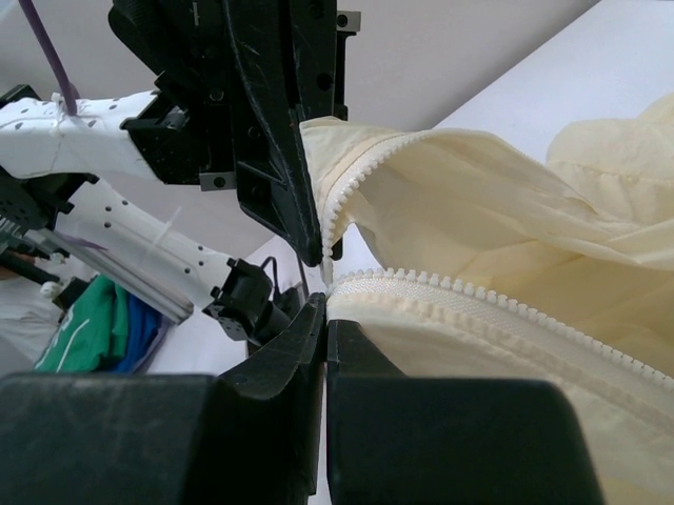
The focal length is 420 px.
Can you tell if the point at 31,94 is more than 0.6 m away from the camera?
nope

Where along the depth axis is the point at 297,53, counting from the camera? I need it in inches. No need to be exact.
Roughly 7 in from the viewpoint.

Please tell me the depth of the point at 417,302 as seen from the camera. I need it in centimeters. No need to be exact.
Somewhere near 12 cm.

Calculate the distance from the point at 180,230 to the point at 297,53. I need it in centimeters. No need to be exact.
Roughly 71 cm.

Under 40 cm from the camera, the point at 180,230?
nope

